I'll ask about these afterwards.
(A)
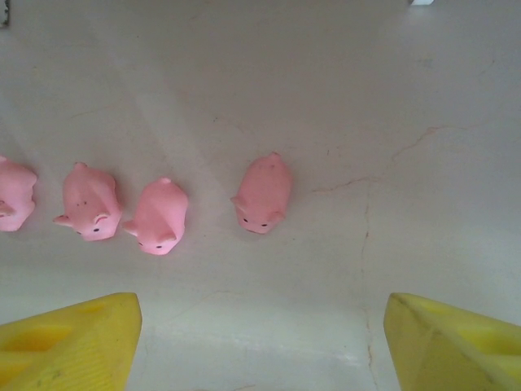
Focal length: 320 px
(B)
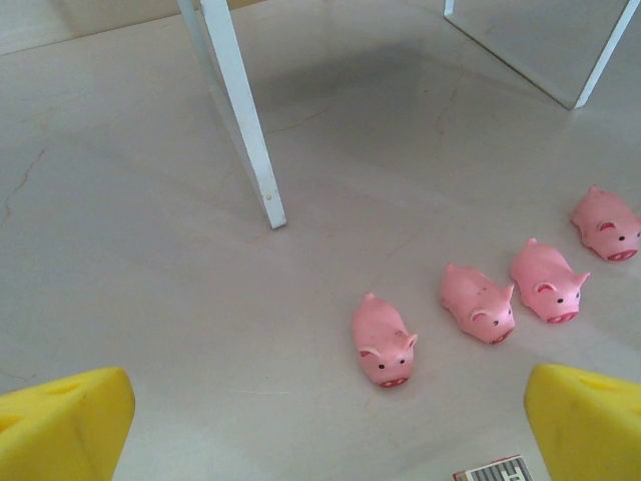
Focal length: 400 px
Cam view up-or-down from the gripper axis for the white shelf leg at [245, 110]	up
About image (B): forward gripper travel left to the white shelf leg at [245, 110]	15.4 centimetres
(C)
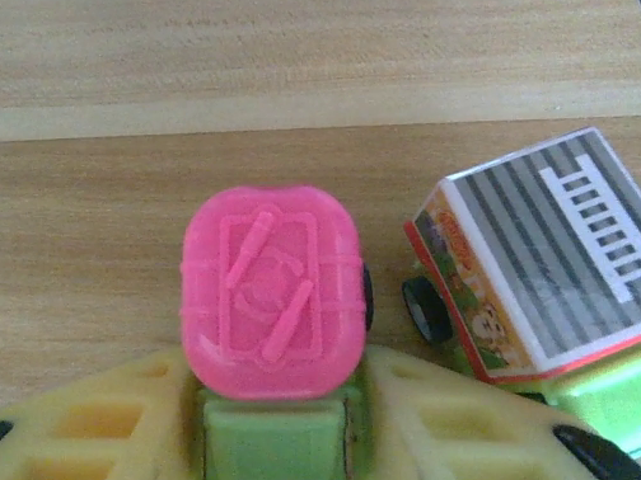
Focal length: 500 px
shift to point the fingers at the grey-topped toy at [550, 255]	3.6 centimetres to the right, 3.4 centimetres up
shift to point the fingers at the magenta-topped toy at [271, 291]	0.2 centimetres to the left, 3.0 centimetres up
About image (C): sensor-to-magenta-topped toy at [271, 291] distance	6.7 centimetres
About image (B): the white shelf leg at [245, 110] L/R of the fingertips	left
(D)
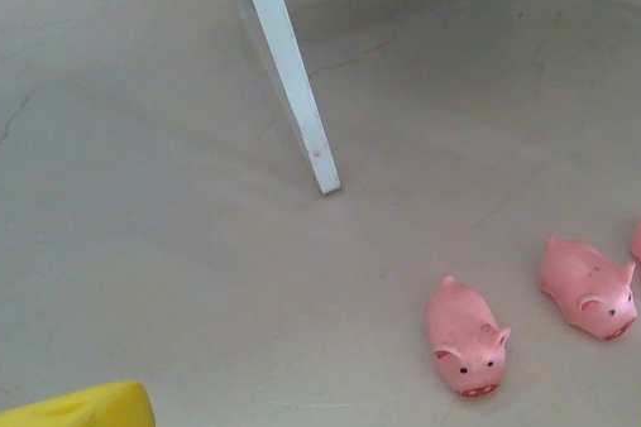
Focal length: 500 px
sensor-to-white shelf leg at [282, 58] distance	21.3 centimetres
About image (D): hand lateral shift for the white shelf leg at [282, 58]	4.9 centimetres to the left
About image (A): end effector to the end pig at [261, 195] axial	9.3 centimetres
